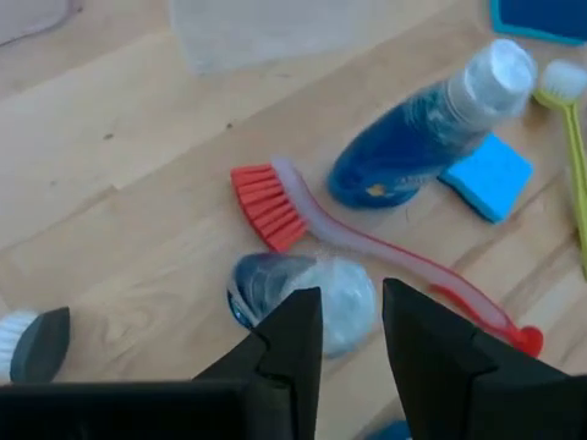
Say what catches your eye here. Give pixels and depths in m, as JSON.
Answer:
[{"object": "red long-handled brush", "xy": [369, 249], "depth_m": 0.297}, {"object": "grey brush", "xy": [25, 342], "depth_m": 0.218}]

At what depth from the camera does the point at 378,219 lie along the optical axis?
12.18 inches

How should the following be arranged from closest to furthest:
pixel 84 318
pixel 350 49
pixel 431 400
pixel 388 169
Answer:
pixel 431 400, pixel 388 169, pixel 84 318, pixel 350 49

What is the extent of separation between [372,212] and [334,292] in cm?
19.4

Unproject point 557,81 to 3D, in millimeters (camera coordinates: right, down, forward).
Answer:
(232, -122, 337)

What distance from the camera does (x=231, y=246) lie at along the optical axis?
0.930 feet

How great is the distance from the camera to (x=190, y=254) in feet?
0.908

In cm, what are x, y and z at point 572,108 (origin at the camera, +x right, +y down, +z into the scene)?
(24.9, -10.0, 34.0)

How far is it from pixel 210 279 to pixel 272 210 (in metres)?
0.064

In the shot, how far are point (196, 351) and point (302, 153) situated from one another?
162mm

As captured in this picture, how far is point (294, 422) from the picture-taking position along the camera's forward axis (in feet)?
0.196

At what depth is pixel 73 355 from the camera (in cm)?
25.2

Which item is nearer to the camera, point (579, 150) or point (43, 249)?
point (43, 249)

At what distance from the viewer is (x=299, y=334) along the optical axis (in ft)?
0.240

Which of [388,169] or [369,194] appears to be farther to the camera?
[369,194]

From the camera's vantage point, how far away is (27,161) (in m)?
0.269

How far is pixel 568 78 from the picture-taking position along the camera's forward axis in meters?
0.334

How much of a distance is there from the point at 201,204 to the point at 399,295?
0.215 metres
